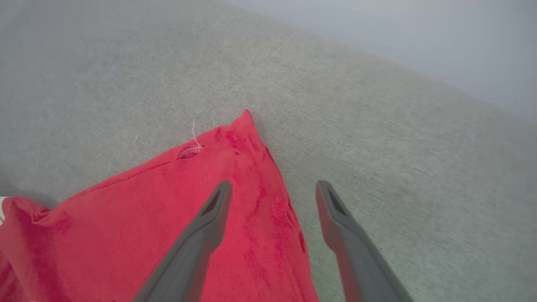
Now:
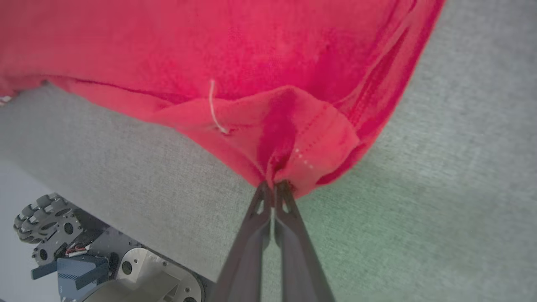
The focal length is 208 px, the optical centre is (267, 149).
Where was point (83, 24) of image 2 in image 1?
out of view
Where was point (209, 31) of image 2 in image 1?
out of view
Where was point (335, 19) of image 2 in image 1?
out of view
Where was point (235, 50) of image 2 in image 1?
out of view
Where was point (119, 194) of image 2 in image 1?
out of view
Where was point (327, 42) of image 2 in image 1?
out of view
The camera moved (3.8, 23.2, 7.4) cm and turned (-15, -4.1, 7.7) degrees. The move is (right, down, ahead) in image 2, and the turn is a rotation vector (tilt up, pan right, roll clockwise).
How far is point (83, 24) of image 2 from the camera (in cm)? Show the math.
In image 1: out of view, so can't triangulate
Estimated depth ≈ 12.6 cm
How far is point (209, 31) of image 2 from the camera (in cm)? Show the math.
In image 1: out of view, so can't triangulate
Estimated depth ≈ 11.2 cm
